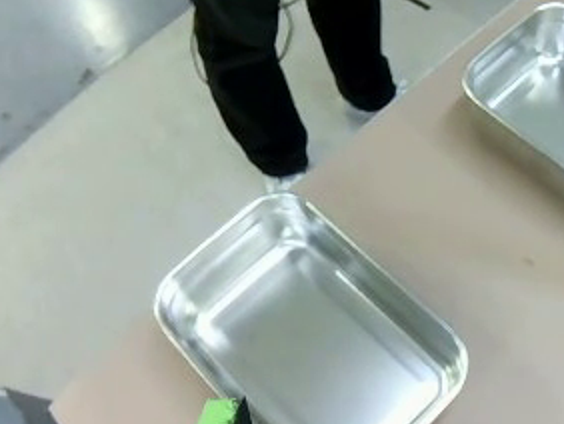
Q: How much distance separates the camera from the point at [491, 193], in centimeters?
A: About 51.8 centimeters.
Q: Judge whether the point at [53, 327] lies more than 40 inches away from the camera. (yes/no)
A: yes
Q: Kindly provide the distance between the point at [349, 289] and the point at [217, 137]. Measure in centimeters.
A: ~123.2 centimeters
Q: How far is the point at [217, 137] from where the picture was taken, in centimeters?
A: Estimated at 168.7 centimeters.
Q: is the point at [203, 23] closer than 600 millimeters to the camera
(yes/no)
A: no
